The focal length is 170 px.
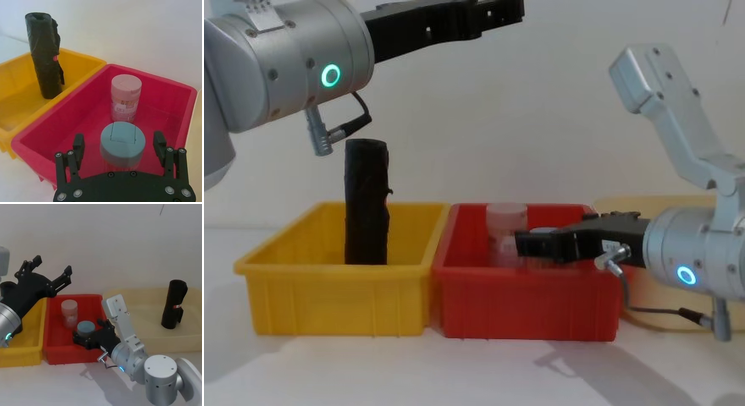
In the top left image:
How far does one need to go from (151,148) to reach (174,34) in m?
0.24

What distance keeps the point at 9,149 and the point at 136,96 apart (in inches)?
7.78

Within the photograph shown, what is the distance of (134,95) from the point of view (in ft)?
0.85

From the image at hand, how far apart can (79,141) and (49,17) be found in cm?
21.8

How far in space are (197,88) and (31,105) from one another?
1.209 feet

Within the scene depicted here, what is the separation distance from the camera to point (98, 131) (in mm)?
295

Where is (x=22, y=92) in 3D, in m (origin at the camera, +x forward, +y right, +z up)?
(0.369, -0.170, 0.019)

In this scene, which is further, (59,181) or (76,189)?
(59,181)

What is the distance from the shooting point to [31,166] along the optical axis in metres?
0.17

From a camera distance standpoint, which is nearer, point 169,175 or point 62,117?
point 169,175

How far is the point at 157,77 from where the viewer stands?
31.4 cm

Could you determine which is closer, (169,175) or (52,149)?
(169,175)

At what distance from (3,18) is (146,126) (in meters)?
0.62

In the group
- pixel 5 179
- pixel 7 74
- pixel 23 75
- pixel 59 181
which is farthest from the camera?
pixel 23 75

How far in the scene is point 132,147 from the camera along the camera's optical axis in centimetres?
16.9

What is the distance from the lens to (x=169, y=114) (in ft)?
1.07

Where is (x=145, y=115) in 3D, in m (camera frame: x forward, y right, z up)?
(0.327, 0.090, -0.028)

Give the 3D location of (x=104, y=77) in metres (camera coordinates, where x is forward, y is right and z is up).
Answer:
(0.333, 0.007, 0.047)

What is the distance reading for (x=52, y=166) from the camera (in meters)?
0.17

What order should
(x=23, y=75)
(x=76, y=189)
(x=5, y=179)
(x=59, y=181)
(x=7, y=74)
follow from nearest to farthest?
(x=76, y=189) → (x=59, y=181) → (x=5, y=179) → (x=7, y=74) → (x=23, y=75)

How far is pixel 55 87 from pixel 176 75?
0.28 metres

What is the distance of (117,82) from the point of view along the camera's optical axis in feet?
0.88

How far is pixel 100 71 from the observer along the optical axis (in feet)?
1.06
